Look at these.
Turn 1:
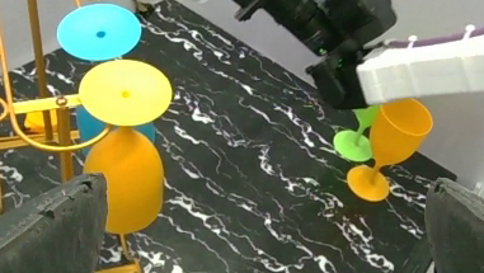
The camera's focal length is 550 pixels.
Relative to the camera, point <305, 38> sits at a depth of 65.4 centimetres.
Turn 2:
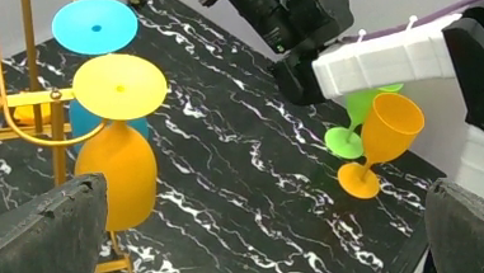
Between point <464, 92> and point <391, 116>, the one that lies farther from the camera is point <391, 116>.
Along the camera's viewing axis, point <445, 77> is 55.6 centimetres out.
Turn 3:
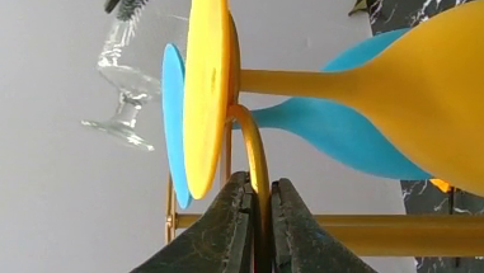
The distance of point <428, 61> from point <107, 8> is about 28.3 centimetres.
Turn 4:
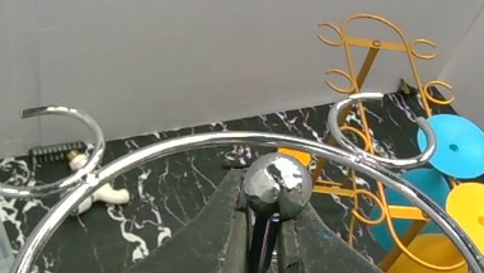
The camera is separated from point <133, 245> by 75.9 centimetres.
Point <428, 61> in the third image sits 17.6 centimetres from the camera.
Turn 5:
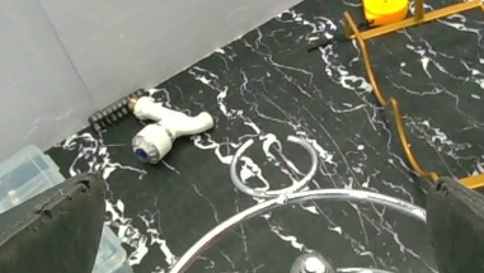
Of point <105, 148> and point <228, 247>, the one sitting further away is point <105, 148>.
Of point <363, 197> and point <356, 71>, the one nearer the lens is point <363, 197>.
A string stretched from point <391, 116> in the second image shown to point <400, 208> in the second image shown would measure 16.7 centimetres.
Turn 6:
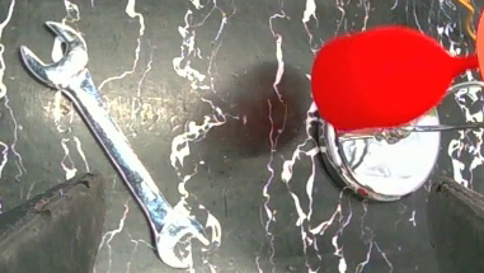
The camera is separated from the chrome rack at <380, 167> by 54.3 centimetres.
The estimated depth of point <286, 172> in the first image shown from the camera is 90.7 centimetres.
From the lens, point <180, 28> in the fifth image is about 68.9 centimetres away.
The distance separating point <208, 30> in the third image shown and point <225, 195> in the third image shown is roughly 5.9 centimetres.
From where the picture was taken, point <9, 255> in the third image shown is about 65.2 centimetres away.
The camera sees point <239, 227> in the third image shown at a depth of 10.5 centimetres.
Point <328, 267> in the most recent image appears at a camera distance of 52.9 centimetres.
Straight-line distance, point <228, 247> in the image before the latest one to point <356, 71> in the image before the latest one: 26.7 centimetres.
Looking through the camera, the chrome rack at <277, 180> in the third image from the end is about 11.4 centimetres away.
